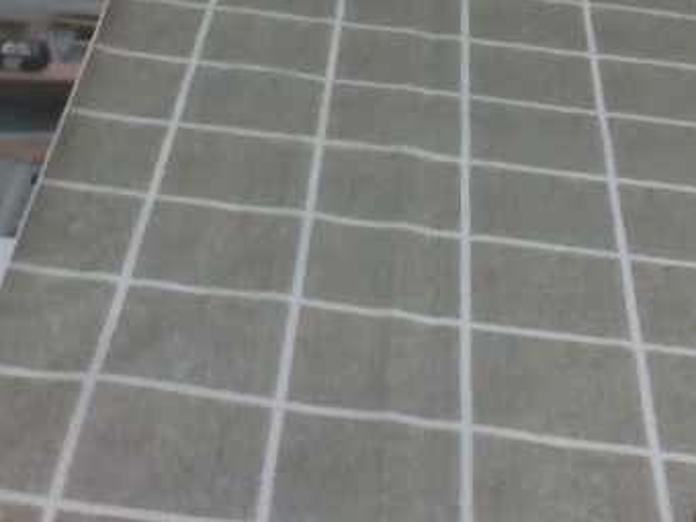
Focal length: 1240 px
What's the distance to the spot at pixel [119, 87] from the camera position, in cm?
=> 42.3 centimetres
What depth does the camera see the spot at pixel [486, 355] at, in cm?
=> 35.4 centimetres
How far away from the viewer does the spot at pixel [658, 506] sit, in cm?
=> 32.3 centimetres
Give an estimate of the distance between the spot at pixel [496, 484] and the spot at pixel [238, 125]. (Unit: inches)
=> 6.3 inches
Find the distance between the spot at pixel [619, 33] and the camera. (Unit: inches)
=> 19.2 inches
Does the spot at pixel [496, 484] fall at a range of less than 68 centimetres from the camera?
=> yep
